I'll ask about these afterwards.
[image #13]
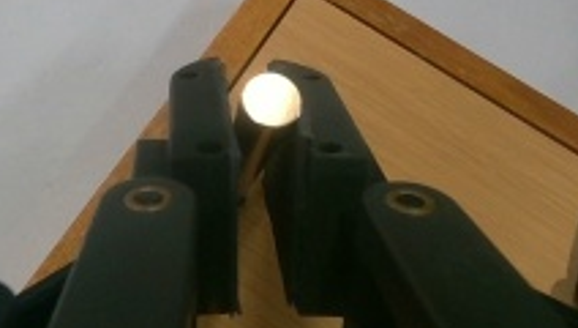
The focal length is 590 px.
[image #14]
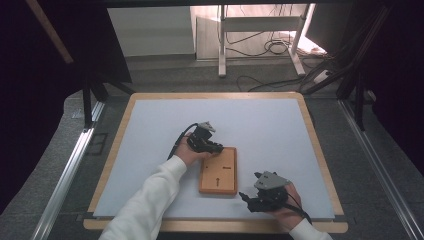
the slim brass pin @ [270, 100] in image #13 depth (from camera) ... 10 centimeters
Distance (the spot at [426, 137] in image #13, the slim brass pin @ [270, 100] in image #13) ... 5 centimeters
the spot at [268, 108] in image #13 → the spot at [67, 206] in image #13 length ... 5 centimeters
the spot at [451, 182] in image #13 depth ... 13 centimeters
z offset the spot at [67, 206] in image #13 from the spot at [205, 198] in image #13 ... 4 centimeters
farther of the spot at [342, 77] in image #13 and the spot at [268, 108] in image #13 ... the spot at [342, 77] in image #13
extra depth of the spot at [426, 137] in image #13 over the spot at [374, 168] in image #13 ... 5 centimeters
